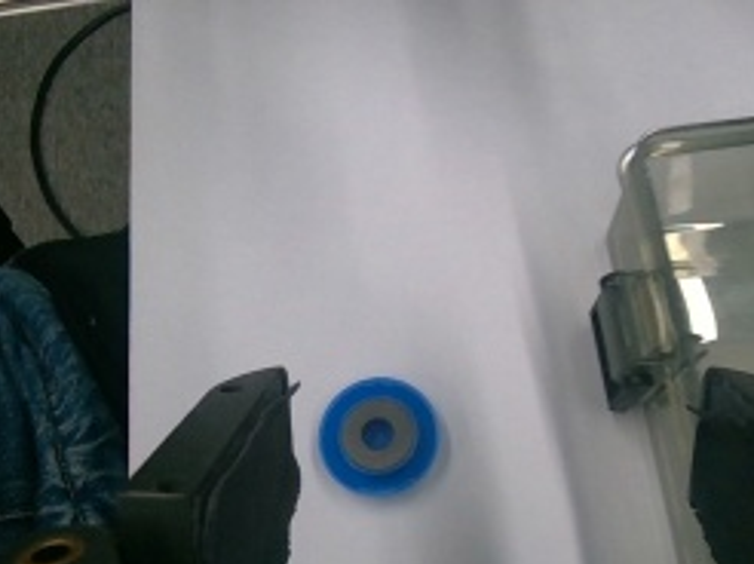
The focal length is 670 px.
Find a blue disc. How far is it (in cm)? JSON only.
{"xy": [378, 433], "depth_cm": 16.1}
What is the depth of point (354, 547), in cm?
15.9
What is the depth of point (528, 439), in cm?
16.6
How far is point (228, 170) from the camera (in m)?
0.192
